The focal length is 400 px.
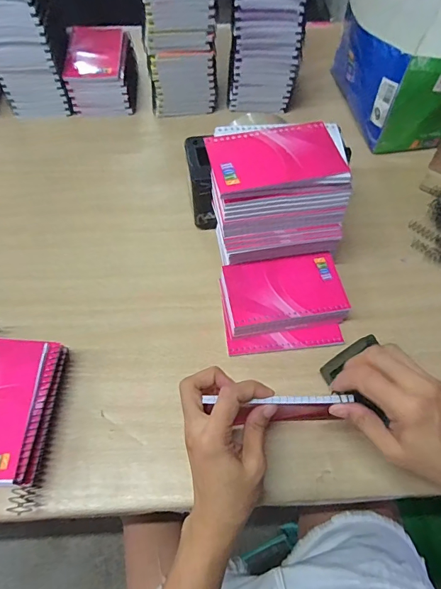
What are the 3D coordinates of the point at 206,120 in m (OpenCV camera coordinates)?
(-0.023, -0.283, 0.648)

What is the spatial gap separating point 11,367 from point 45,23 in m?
0.465

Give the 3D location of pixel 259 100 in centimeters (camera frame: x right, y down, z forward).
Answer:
(6.3, -31.4, 64.2)

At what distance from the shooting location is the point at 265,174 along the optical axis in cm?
38.3

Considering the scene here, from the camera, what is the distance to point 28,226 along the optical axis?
21.71 inches

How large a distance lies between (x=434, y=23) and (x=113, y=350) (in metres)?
0.744

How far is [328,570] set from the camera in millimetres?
481

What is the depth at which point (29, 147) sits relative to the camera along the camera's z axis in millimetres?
647

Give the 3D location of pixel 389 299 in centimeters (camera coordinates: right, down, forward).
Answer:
(20.5, 0.6, 48.1)

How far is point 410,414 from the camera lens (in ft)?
0.945

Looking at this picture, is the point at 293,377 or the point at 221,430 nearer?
the point at 221,430

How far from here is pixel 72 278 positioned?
0.501 meters

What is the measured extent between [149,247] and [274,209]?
0.645 feet

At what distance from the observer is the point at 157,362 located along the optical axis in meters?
0.445

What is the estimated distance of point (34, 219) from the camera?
1.829 ft

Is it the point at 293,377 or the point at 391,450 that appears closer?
the point at 391,450

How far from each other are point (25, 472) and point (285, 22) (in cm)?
60.8

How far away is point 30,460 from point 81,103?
538mm

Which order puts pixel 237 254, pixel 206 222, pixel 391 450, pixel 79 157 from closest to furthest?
1. pixel 391 450
2. pixel 237 254
3. pixel 206 222
4. pixel 79 157

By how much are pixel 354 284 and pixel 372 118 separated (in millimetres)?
266

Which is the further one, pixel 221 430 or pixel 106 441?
pixel 106 441

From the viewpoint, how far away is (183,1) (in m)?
0.510

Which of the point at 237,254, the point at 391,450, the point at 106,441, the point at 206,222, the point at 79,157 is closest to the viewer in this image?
the point at 391,450
